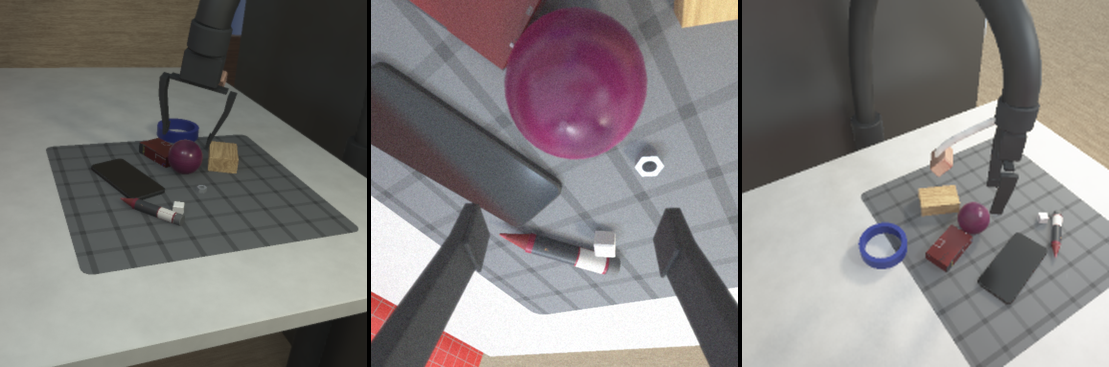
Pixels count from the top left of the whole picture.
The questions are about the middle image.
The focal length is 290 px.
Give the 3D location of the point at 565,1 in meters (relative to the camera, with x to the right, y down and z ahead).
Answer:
(0.005, -0.091, 0.144)

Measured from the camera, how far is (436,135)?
0.678 feet

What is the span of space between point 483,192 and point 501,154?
0.047m

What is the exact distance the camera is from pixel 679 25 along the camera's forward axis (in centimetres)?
14.1

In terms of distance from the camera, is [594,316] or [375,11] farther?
[594,316]

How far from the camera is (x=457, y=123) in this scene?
0.645 ft

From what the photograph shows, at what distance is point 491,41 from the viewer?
0.462 ft

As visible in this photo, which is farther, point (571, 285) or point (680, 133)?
point (571, 285)

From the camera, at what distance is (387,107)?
0.199 metres

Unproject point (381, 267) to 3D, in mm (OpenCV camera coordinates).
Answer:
(-234, 113, 391)

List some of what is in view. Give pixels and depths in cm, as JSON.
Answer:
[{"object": "marker", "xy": [565, 252], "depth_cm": 26.3}, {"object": "block", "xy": [605, 244], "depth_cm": 24.2}, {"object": "nut", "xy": [650, 168], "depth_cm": 19.6}, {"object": "phone", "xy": [450, 147], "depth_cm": 21.2}, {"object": "ball", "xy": [576, 83], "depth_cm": 10.6}]

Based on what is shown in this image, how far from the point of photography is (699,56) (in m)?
0.149

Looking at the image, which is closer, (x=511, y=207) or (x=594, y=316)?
(x=511, y=207)

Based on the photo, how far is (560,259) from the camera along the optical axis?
0.265 m

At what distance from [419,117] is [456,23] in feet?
0.270

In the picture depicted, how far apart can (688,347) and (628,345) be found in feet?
7.327

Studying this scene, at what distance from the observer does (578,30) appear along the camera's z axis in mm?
107

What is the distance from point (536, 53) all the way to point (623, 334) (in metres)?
0.402
